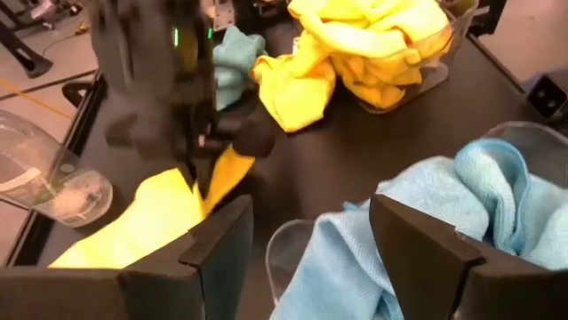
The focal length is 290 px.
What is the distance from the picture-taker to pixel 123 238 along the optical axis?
1.187 ft

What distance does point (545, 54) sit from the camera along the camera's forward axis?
146.1 centimetres

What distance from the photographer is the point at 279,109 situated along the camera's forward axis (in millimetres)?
447

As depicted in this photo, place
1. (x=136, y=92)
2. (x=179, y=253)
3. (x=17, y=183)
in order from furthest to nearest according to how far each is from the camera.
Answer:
(x=17, y=183) > (x=136, y=92) > (x=179, y=253)

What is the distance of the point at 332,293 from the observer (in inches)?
7.80

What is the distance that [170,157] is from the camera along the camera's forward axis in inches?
10.53

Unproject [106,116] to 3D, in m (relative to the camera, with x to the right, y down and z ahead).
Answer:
(-0.358, -0.088, 0.578)

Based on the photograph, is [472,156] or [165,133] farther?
[165,133]

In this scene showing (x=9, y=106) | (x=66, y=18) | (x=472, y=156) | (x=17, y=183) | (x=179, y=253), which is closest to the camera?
(x=179, y=253)

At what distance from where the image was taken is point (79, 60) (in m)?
2.63

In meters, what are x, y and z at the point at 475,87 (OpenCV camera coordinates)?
(0.272, -0.103, 0.405)

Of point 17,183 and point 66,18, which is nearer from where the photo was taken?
point 17,183

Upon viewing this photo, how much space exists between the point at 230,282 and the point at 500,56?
1.96 meters

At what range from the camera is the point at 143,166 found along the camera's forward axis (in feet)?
1.53

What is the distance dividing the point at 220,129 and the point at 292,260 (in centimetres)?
16.5

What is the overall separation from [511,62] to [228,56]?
1647mm

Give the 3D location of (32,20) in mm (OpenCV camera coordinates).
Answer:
(-2765, -1529, 3172)

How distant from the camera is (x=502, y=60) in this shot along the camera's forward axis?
150.6 cm

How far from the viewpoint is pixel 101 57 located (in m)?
0.21

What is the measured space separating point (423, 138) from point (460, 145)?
0.04 metres

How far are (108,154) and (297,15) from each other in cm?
39.2

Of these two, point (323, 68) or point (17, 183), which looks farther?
point (323, 68)

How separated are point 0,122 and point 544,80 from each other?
620 mm
